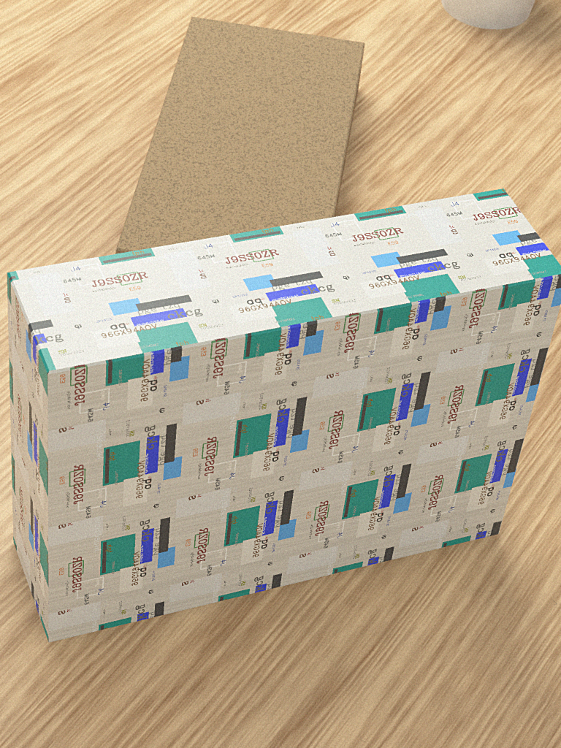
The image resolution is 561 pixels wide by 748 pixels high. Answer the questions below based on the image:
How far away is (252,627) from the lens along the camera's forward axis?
2.370 feet

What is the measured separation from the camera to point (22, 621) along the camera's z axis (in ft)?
2.342

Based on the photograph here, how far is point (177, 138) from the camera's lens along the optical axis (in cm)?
91.4

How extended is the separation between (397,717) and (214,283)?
19.5 cm

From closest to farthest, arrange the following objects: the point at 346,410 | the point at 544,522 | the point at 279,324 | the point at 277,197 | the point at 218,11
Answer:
the point at 279,324 → the point at 346,410 → the point at 544,522 → the point at 277,197 → the point at 218,11

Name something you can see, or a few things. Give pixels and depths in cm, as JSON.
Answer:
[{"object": "box", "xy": [270, 405], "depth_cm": 65.6}]

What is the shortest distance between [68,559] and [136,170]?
328mm

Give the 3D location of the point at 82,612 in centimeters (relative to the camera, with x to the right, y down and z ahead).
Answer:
(-8.1, 9.7, 70.1)

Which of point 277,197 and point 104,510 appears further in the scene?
point 277,197

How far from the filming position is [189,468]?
66.4 cm

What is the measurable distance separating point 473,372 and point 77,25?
0.461m

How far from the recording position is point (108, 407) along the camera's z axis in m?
0.624

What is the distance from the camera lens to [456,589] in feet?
2.453

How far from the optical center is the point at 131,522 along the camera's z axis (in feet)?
2.209

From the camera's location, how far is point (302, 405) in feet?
2.174

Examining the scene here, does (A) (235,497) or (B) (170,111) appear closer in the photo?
(A) (235,497)

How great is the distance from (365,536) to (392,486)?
3.0 centimetres

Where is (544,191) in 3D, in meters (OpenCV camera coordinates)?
(0.149, -0.103, 0.965)
